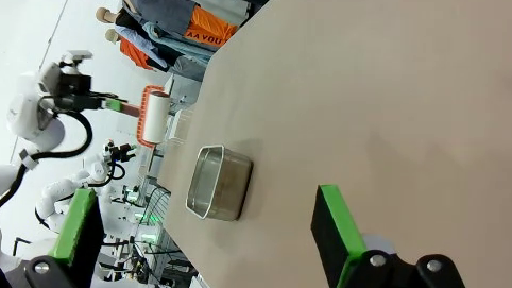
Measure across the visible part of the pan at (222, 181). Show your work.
Actual span ≈ 11.6 cm
Opposite edges: (210, 218), (229, 148)
Apparent span = √((229 - 210)² + (218 - 148)²) = 73 px
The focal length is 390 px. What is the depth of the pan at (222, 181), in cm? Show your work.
Depth = focal length · actual span / apparent span = 390 · 11.6 / 73 = 62.0 cm
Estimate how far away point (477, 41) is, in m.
0.246
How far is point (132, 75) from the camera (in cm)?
395.5
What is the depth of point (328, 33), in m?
0.509
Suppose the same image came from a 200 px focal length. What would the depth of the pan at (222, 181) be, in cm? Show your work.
Depth = focal length · actual span / apparent span = 200 · 11.6 / 73 = 31.8 cm
